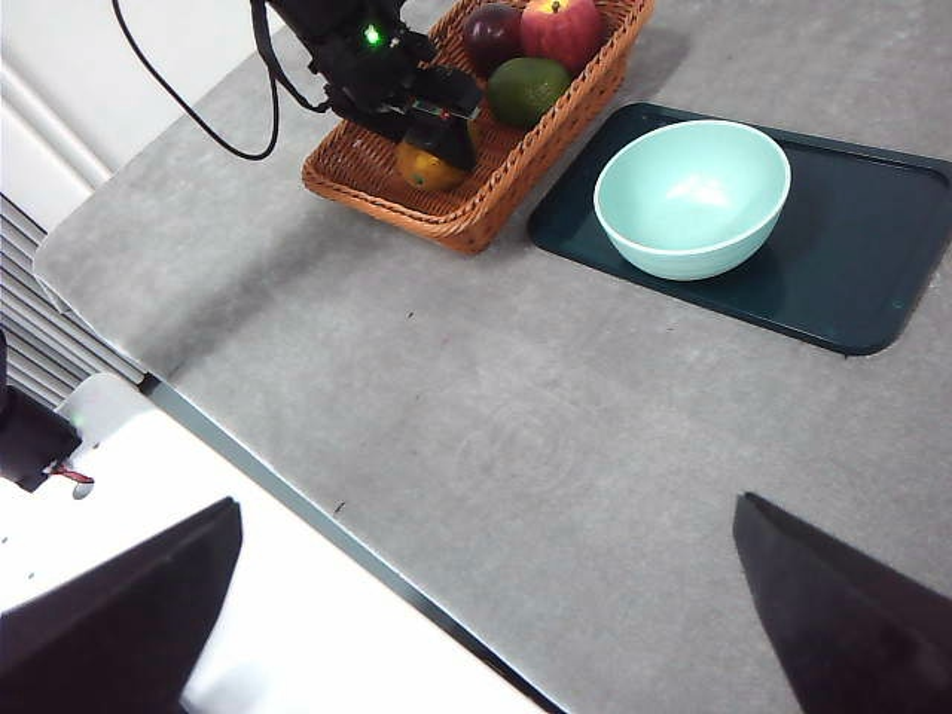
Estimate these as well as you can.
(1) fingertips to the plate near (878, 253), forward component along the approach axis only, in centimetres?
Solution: 31.7 cm.
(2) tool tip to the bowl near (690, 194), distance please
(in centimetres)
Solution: 41.8 cm.
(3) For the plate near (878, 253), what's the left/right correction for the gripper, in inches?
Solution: Right 9.7 in.
